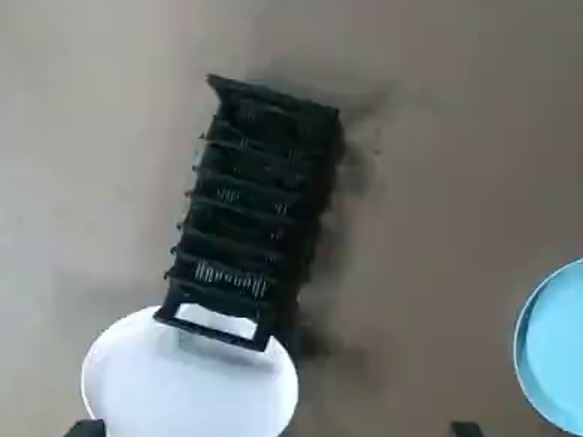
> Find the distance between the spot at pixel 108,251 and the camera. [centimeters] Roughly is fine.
59 centimeters
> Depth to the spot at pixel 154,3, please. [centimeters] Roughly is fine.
58 centimeters
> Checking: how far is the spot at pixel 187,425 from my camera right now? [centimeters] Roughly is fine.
47 centimeters
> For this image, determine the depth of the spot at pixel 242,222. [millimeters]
547 millimeters
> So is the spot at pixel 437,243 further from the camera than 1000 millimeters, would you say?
no
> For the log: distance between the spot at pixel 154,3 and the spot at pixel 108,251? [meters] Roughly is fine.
0.25 meters
